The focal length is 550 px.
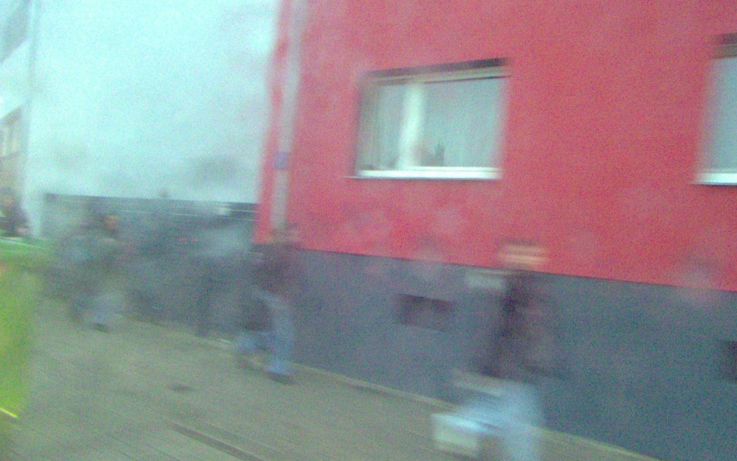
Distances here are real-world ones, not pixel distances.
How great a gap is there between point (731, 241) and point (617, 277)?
893mm

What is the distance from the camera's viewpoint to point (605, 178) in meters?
5.02

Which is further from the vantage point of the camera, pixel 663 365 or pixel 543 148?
pixel 543 148

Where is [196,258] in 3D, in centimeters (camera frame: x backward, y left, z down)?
(-797, 252, 40)

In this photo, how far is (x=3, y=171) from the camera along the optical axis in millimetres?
14306

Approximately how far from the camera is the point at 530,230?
5334 millimetres

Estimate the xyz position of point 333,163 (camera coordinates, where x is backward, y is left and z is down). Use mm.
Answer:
(-6637, 418, -772)

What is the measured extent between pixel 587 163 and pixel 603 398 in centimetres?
205

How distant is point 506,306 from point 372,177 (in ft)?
10.4

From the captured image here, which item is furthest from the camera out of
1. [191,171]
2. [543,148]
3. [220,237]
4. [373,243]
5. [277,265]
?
[191,171]

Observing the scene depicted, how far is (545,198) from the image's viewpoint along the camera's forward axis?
527 centimetres

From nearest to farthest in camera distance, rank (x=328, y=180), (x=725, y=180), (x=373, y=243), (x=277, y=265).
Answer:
(x=725, y=180)
(x=277, y=265)
(x=373, y=243)
(x=328, y=180)

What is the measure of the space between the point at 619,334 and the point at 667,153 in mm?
1562

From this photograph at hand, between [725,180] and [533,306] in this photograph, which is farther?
[725,180]

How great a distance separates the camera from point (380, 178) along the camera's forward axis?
628cm

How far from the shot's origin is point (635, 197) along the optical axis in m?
4.89

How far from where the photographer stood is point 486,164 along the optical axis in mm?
6265

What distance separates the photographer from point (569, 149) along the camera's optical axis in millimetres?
5235

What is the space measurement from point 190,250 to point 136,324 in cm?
135

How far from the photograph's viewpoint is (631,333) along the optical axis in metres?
4.80

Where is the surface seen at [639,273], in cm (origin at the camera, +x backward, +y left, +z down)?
(-480, -237, 37)

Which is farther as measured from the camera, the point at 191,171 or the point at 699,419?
the point at 191,171

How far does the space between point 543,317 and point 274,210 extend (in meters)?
4.13
